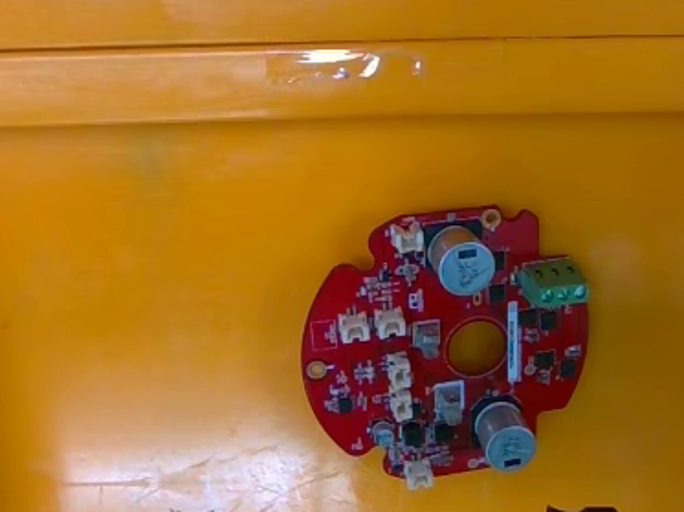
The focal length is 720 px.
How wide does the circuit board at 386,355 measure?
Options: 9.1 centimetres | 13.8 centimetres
9.1 centimetres
